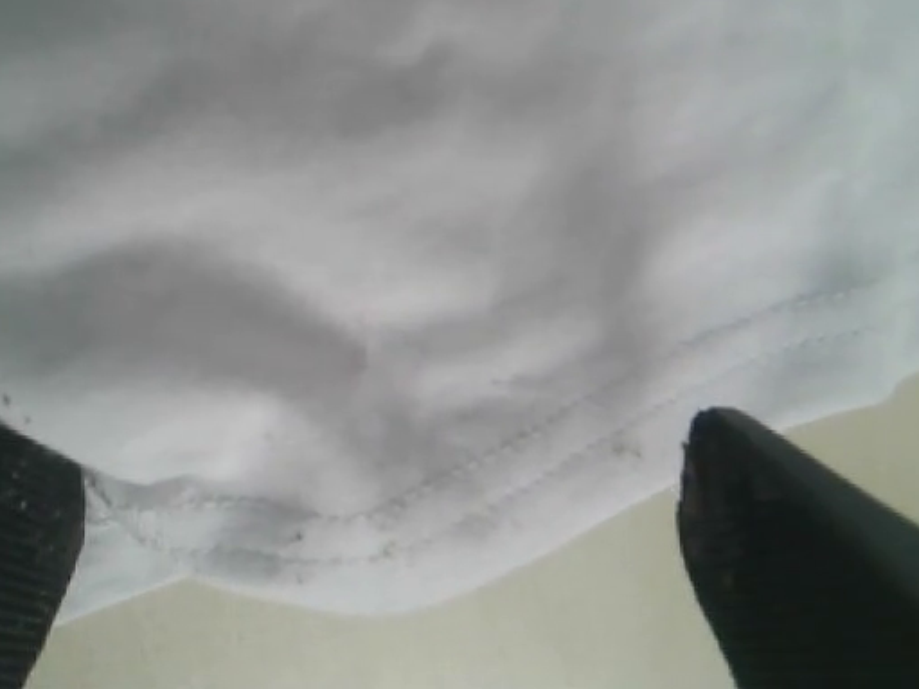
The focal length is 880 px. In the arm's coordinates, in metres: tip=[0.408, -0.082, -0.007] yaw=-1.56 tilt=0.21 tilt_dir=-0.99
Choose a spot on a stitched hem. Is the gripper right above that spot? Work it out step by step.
Stitched hem: pixel (529, 456)
Going straight down, the gripper lands at: (364, 426)
Error right in the image ≈ 0.026 m
Error up in the image ≈ -0.007 m
Image right, in the arm's axes = (cos(yaw), sin(yaw)) = (cos(-1.56), sin(-1.56)) = (0.011, -1.000)
Image up, in the arm's axes = (-sin(yaw), cos(yaw)) = (1.000, 0.011)
Move = error right × image right + error up × image up = 0.026 × (0.011, -1.000) + (-0.007) × (1.000, 0.011) = (-0.007, -0.026) m
Goal = tip + move = (0.408, -0.082) + (-0.007, -0.026) = (0.401, -0.108) m
Length of the move = √((-0.007)² + (-0.026)²) = 0.027 m
Lined up (within 0.02 m)? 0.027 ≥ 0.02, so no
